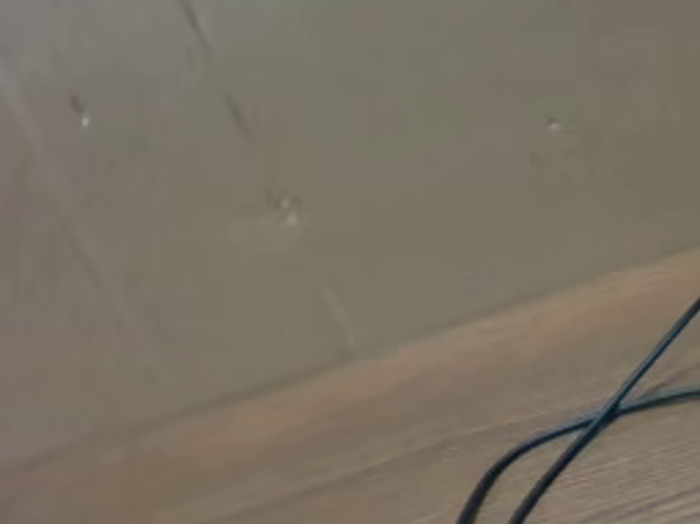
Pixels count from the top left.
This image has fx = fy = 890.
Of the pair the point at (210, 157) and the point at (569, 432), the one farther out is the point at (210, 157).
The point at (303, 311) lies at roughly 66.5 cm from the camera.
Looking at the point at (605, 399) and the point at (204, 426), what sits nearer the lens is the point at (605, 399).
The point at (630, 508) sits 37.7 cm from the camera.
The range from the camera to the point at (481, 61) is 58.0 cm.
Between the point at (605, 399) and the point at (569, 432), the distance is 2.9 cm.
